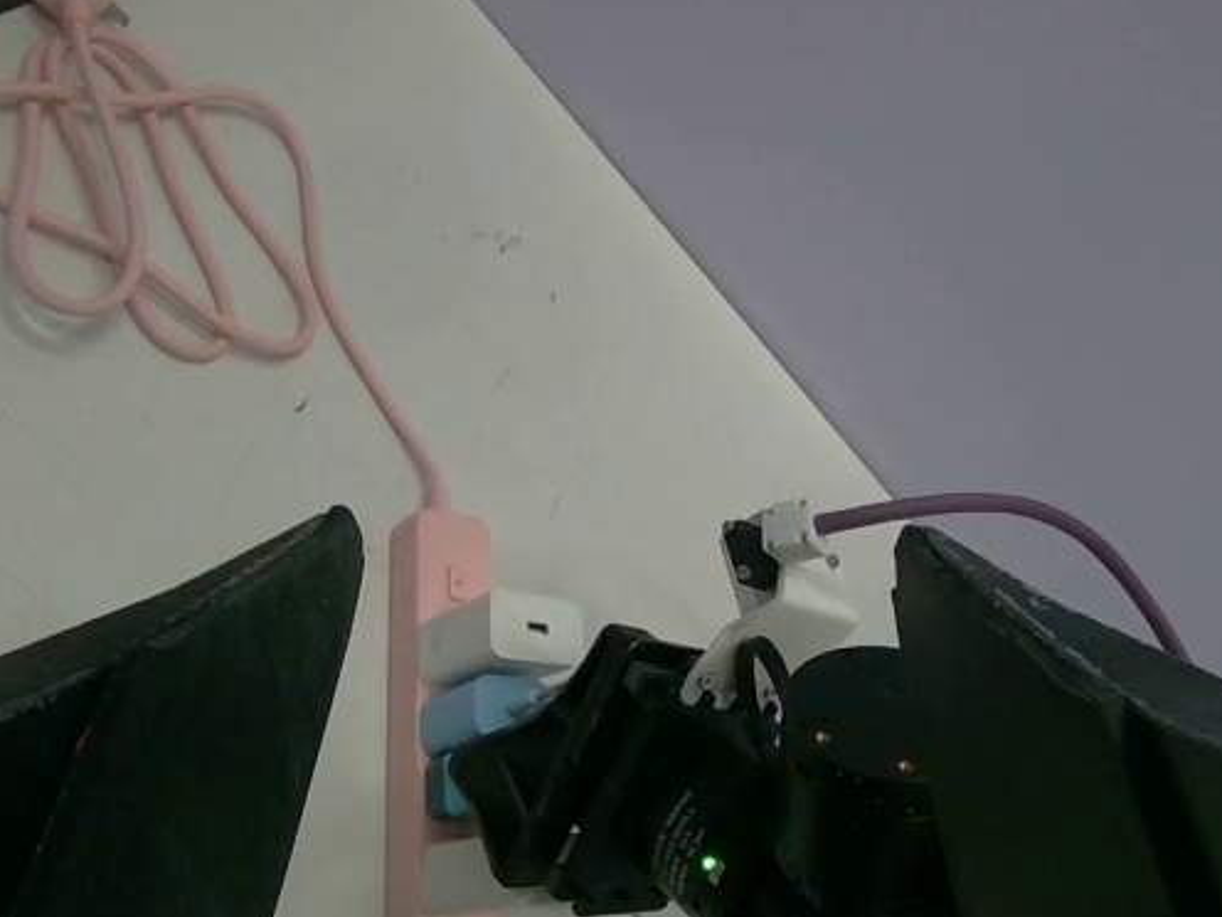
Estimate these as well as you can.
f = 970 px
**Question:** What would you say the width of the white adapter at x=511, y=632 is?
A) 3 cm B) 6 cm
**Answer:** A

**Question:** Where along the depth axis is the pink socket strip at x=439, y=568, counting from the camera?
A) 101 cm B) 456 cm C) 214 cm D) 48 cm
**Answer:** D

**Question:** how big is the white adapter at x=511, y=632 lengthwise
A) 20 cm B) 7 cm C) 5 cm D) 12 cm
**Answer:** B

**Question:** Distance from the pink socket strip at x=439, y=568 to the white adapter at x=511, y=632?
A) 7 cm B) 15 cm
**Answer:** A

